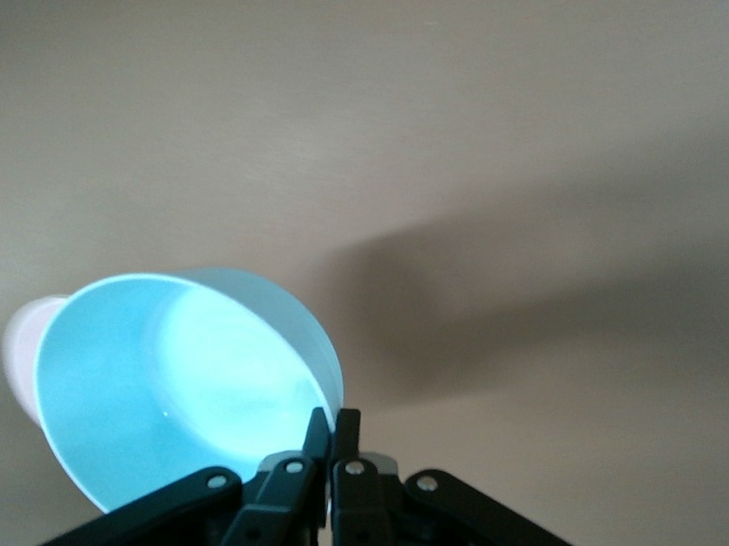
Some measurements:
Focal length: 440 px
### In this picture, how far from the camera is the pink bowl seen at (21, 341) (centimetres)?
36.7 cm

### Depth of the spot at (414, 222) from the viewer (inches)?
11.2 in

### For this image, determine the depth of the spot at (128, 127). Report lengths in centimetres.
31.1 cm

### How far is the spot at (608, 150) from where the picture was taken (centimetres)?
25.1 cm

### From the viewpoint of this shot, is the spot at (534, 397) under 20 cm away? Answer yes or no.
no

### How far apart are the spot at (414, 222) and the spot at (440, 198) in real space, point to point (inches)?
0.9 in

